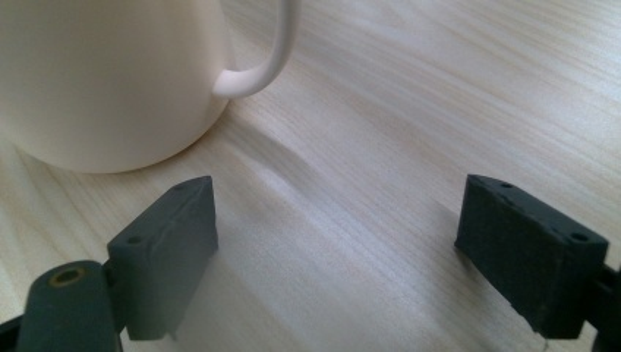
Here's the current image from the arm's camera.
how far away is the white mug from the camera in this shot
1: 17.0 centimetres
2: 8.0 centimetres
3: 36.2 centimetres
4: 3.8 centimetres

2

